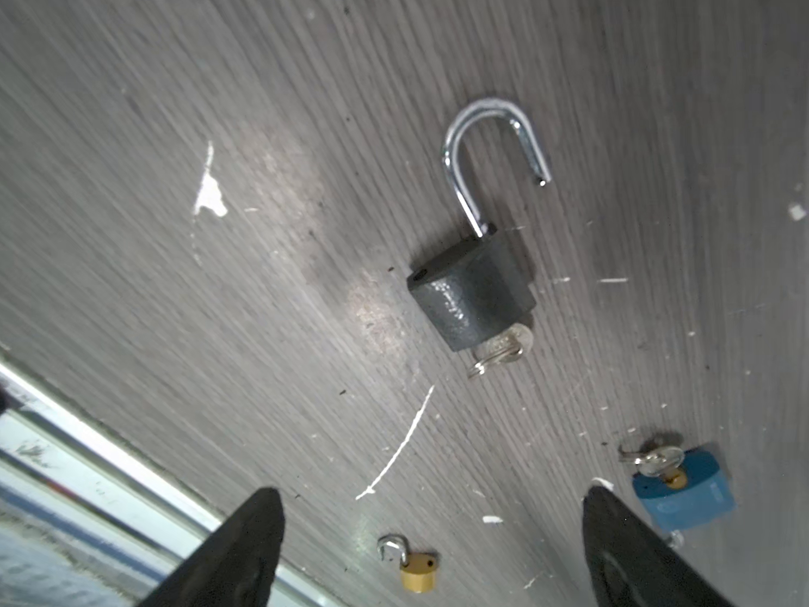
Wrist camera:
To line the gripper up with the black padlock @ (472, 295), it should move 1.5 cm to the right and 3.9 cm up.
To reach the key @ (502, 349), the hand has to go right.
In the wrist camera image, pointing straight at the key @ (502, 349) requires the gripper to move up.
